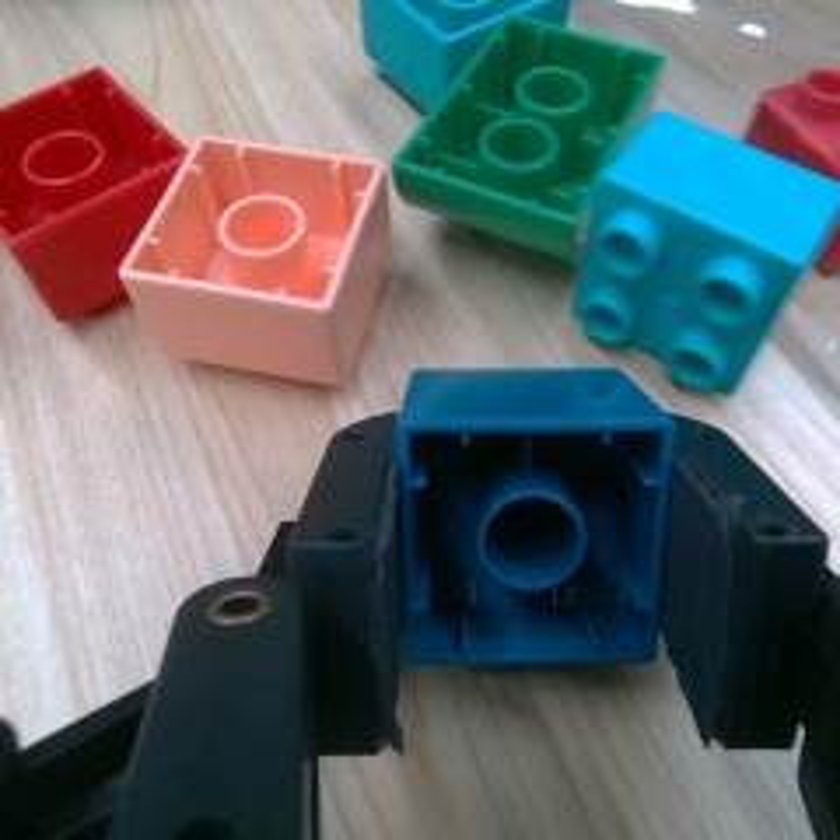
<question>Counting items across the picture from one side, which side, right or left, should you count from for the red brick near 54,208 to be counted before the light blue brick near 708,246?</question>
<answer>Left.</answer>
<question>If the robot kept only the left half of the image, would the salmon brick near 260,260 still be visible?</question>
<answer>Yes.</answer>
<question>After a top-bottom mirror of this image, would the red brick near 54,208 sit in the left or right half?</question>
<answer>Left.</answer>
<question>If this photo were printed on thin paper and viewed from the printed side, on which side would the light blue brick near 708,246 be: left or right?</question>
<answer>Right.</answer>
